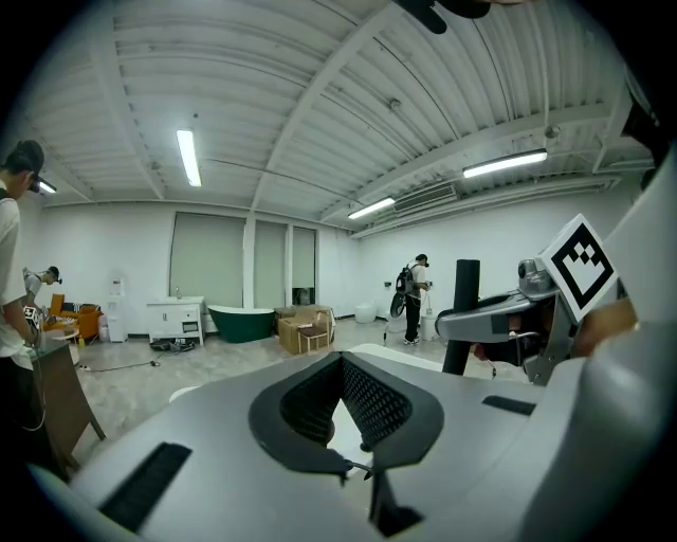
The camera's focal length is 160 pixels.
**Question:** The spot at (390, 167) — depth?
**Answer:** Roughly 228 cm from the viewpoint.

**Question:** Depth of the spot at (366, 315) from the viewer?
**Answer:** Estimated at 419 cm.

**Question:** Estimate how far from the lens the spot at (264, 255) is.
**Answer:** 361 cm.

